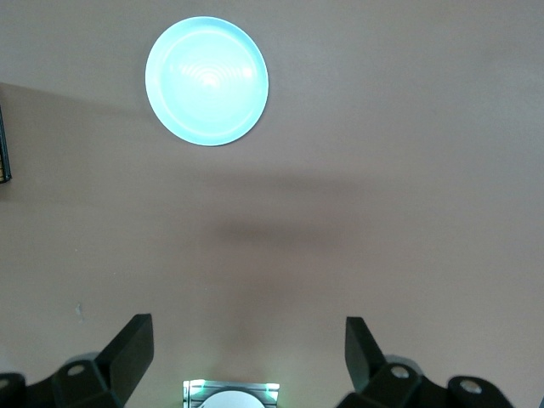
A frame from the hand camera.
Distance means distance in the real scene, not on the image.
The point at (288,131) and the point at (296,97) are 5.4 cm apart.
Looking through the camera, the point at (288,131) is about 53.5 cm away.
As the crow flies, the point at (225,323) to the point at (69,154) is 40.7 cm.
From where the picture was taken, the point at (510,42) is about 50.5 cm away.
The distance of the point at (510,42) from the point at (473,141) is about 15.5 cm.
The camera sees the point at (473,141) at a depth of 54.6 cm.
Seen from the camera, the point at (45,18) lies at a depth of 48.0 cm.
Along the camera's viewing axis, the point at (69,154) is 53.6 cm out.
